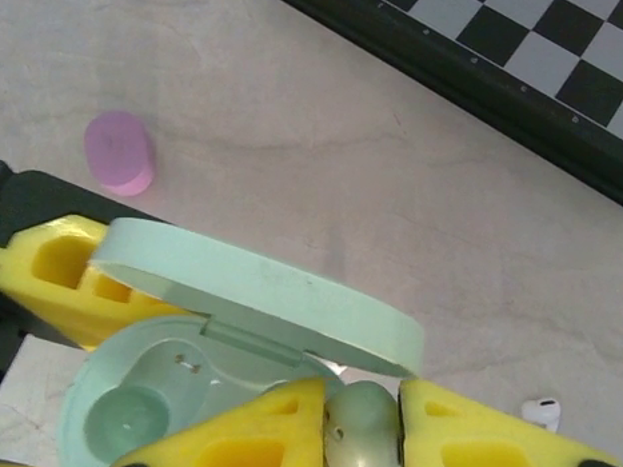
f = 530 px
If the gripper closed right now aiming at the white earbud at pixel (542, 412), on which side of the gripper, from the camera's view, would the white earbud at pixel (542, 412) be left behind, right or left?
[1] right
[2] left
Answer: 1
Turn the image upside down: which of the pink disc at pixel (118, 148) or the pale earbud at pixel (362, 415) would now appear higher?
[1] the pink disc
[2] the pale earbud
Answer: 2
Does nudging the white earbud at pixel (542, 412) on its left side, as the camera sees it, move it farther or closer, relative to the pale earbud at pixel (362, 415)?
[1] farther
[2] closer
Answer: 1
If the arm must stay on the far side of the pink disc at pixel (118, 148) from the pale earbud at pixel (362, 415), which side of the pink disc at pixel (118, 148) should it be on, left or right?
[1] left
[2] right
Answer: 1
Suppose the pink disc at pixel (118, 148) gets flicked horizontally so it crosses the whole picture before leaving. Does it go right or left?
[1] right
[2] left
Answer: 1
Working up from the photo's lower edge, would the pink disc at pixel (118, 148) be met later than the pale earbud at pixel (362, 415)?
[1] yes
[2] no
Answer: 1
